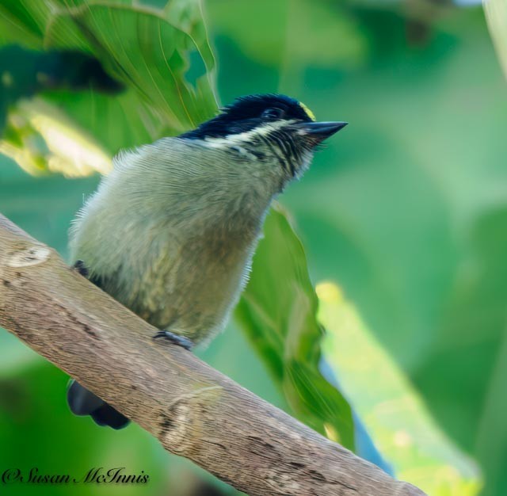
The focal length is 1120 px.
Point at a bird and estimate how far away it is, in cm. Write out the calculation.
Position in the image: (191, 219)
Opposite edges: (67, 400), (286, 96)
Size in pixels = sqrt((286 - 67)**2 + (400 - 96)**2) = 375 px
True size ~ 9.5 cm
Depth = focal length * true size / size in pixels = 1120 * 9.5 / 375 = 28.4 cm
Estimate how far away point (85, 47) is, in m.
0.30
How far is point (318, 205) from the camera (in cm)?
37.1
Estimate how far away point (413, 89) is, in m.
0.38
